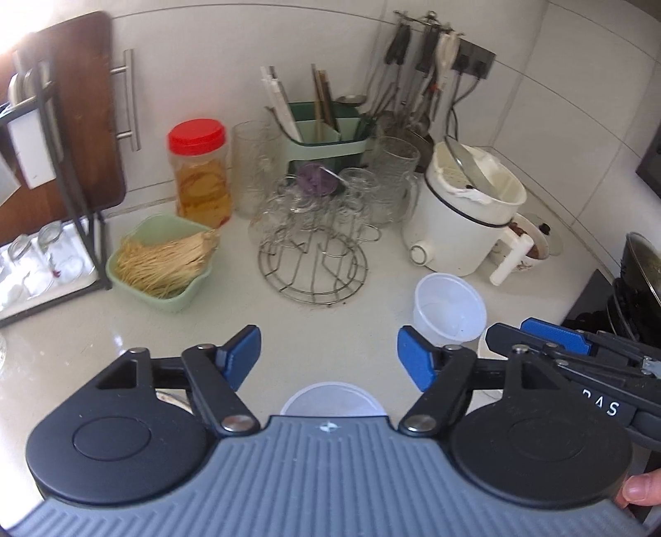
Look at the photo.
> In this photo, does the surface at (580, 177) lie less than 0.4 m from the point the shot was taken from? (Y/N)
N.
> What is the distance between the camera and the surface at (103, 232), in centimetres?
Close to 42.3 cm.
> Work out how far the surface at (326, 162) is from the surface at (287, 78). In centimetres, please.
Roughly 16.4 cm in a straight line.
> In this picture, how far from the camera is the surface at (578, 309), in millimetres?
505 mm.
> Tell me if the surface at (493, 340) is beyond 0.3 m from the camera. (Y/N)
N.
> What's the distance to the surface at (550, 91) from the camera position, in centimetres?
About 66.5 cm from the camera.
